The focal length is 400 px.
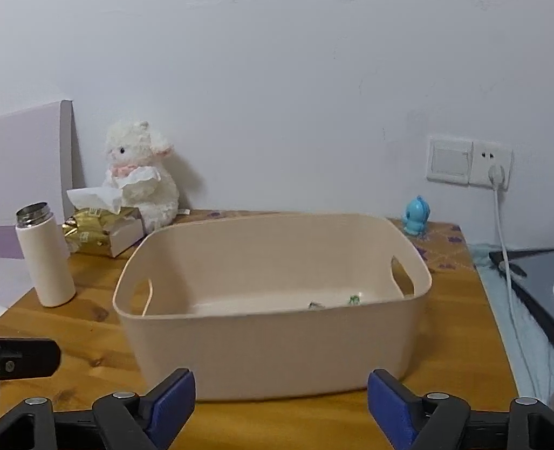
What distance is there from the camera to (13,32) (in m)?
0.786

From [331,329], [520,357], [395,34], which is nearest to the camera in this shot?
[331,329]

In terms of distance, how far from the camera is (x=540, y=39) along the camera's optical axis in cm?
58.2

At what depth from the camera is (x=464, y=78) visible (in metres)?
0.655

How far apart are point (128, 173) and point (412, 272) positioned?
57.9 cm

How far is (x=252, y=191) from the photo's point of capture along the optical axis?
842mm

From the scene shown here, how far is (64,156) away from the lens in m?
0.838

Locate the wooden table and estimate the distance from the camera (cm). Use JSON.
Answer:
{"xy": [317, 438], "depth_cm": 32.5}

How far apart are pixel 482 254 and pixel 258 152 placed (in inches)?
19.53

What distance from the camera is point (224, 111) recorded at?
785 mm

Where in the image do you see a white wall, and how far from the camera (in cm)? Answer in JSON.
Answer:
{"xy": [289, 67], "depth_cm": 72.3}

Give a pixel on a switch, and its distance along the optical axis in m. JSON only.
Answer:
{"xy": [449, 160], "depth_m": 0.721}

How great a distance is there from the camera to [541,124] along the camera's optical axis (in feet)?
2.117

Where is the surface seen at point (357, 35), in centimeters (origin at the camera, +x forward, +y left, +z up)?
(67.2, -14.2, 35.3)

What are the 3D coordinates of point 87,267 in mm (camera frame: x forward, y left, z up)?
(663, 339, -66)

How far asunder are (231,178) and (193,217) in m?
0.114

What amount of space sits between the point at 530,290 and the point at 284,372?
494 mm

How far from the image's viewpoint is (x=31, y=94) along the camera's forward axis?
2.787 feet

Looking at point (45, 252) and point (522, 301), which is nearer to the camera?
point (45, 252)

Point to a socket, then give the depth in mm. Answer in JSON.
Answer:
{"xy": [494, 159], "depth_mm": 696}

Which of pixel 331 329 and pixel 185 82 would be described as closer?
pixel 331 329
